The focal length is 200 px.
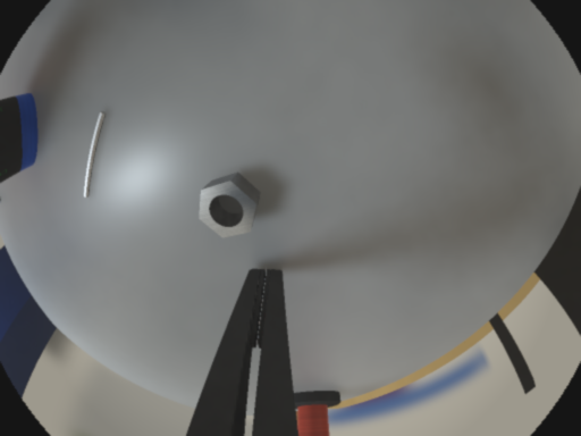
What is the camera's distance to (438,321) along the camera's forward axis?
126mm

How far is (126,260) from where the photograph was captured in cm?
9.3

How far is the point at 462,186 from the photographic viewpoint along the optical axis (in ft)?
0.226

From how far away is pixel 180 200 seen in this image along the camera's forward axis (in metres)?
0.074

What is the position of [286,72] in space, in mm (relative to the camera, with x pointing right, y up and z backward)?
(-1, 46, -52)

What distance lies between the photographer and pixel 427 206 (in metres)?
0.074

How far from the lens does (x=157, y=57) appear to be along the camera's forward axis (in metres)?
0.046

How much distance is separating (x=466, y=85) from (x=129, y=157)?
14.5 centimetres

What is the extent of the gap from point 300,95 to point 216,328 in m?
0.145

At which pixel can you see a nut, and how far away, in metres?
(219, 214), 0.072 metres

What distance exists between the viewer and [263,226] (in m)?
0.079

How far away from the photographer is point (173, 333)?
132mm

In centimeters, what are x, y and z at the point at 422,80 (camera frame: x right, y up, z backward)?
(4.8, 5.0, -5.0)
